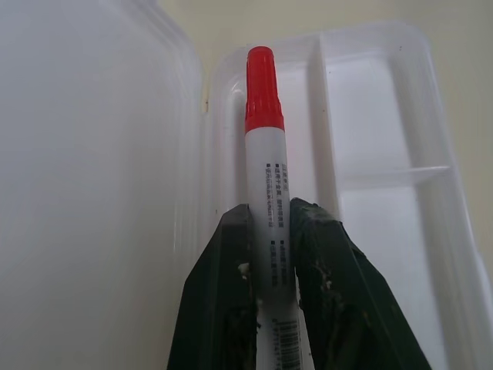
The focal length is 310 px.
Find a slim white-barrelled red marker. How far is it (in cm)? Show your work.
Location: (266, 162)
Endpoints: (250, 209), (290, 207)
Size in pixels = sqrt((290 - 250)**2 + (209 - 207)**2) = 40 px
Real size ~ 1.2 cm
Depth = focal length * real size / size in pixels = 310 * 1.2 / 40 = 9.3 cm
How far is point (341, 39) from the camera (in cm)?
14.3
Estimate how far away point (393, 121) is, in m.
0.129
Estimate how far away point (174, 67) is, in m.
0.145
